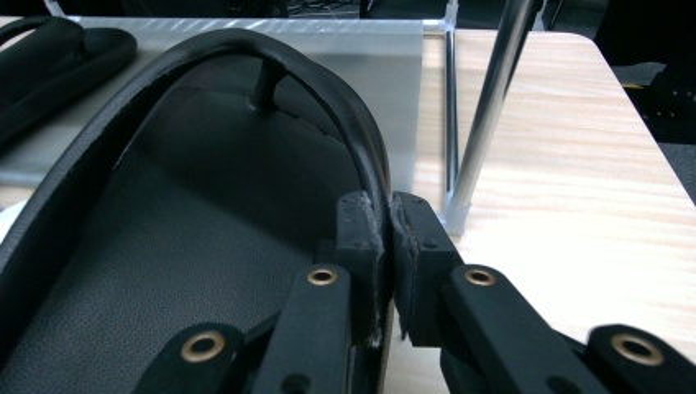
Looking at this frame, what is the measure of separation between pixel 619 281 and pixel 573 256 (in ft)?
0.078

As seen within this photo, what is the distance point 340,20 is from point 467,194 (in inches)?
12.29

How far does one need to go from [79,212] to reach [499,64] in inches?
7.20

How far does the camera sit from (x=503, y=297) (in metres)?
0.063

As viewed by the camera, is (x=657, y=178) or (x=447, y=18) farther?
(x=447, y=18)

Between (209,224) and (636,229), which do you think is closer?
(209,224)

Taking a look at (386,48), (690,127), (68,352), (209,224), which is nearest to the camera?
(68,352)

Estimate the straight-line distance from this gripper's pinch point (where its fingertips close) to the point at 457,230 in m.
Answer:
0.114

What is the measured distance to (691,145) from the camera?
1.093 metres

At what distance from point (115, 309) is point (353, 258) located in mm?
115

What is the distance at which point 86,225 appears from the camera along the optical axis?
159 mm

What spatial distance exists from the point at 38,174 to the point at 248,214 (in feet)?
0.671

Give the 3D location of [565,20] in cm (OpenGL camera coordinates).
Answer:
(110.8, 89.5, -179.7)

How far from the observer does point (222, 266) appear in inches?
5.83

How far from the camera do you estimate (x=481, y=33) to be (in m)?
0.386

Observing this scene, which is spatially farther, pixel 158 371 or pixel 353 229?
pixel 353 229

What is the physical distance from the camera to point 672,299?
0.597ft

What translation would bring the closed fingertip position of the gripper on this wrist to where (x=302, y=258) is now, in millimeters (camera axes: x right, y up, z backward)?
(-27, -18, -29)

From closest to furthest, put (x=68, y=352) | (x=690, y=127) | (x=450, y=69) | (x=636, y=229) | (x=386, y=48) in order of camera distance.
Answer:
(x=68, y=352) → (x=636, y=229) → (x=450, y=69) → (x=386, y=48) → (x=690, y=127)

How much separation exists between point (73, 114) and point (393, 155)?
11.15 inches

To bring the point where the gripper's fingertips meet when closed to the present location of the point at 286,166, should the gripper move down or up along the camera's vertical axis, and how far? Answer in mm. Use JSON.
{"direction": "up", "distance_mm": 21}

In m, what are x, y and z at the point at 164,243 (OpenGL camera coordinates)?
(-0.083, -0.021, -0.161)

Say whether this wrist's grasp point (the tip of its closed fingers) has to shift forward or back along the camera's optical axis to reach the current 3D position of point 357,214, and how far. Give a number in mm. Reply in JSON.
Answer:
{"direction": "back", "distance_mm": 20}

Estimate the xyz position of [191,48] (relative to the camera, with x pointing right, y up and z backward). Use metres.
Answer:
(-0.059, 0.056, -0.135)

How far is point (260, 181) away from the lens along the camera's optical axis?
17.0 cm

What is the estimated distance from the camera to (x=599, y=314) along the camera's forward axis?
179 millimetres

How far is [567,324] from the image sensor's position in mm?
176
